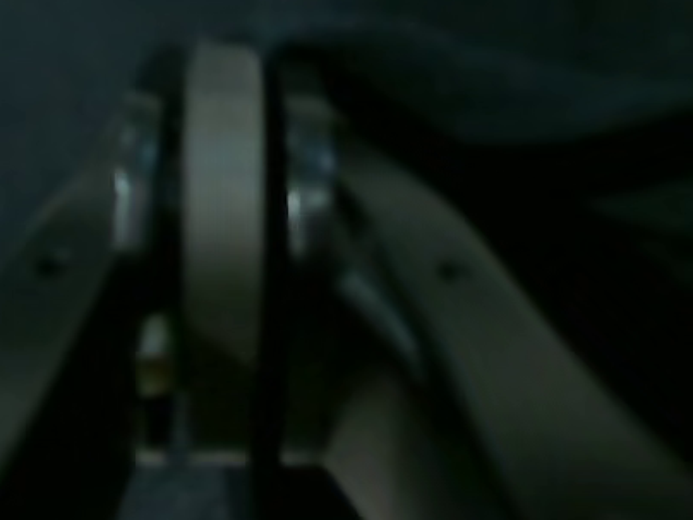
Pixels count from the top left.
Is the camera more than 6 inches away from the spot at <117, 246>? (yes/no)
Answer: no
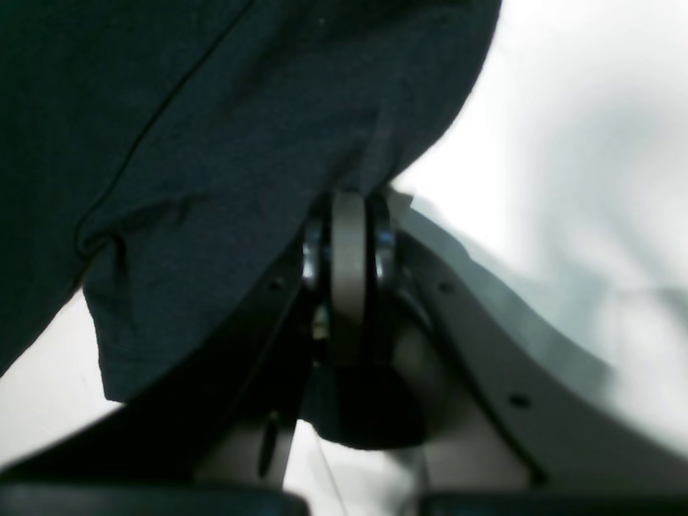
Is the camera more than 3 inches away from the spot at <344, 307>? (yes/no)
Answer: yes
